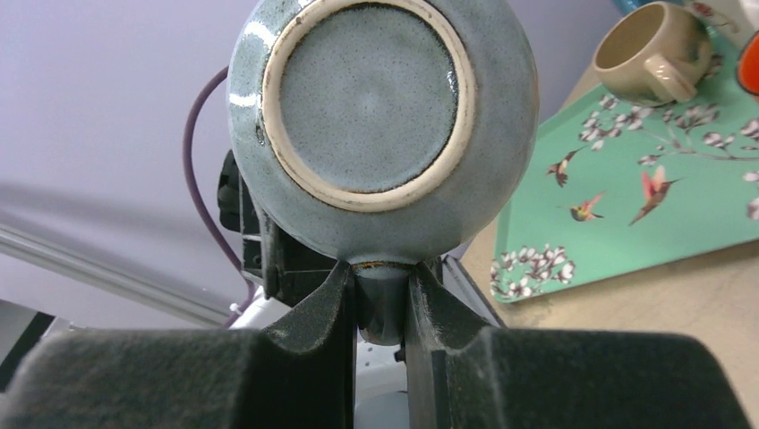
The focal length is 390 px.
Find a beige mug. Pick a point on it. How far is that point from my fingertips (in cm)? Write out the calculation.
Where the fingertips would meet: at (382, 260), depth ≈ 15.0 cm
Beige mug: at (644, 49), depth ≈ 39.2 cm
Ahead = object depth - fingertip depth = 39.2 - 15.0 = 24.2 cm
Right of the fingertips ≈ 26.5 cm
Down from the fingertips ≈ -19.1 cm
Straight-line distance = √(ahead² + right² + down²) = √(24.2² + 26.5² + (-19.1)²) = 40.7 cm
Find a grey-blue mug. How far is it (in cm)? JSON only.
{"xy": [380, 116], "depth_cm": 9.6}
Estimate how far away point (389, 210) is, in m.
0.100
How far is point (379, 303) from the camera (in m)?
0.115
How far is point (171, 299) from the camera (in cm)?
68.2
